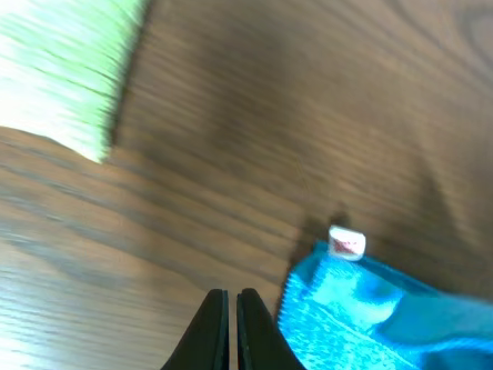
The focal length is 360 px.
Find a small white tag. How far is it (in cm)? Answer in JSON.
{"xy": [346, 240], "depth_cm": 20.6}
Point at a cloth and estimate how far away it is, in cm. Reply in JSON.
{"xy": [381, 316], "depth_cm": 18.0}
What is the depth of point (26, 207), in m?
0.171
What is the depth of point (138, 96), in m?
0.193
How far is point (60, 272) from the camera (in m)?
0.173
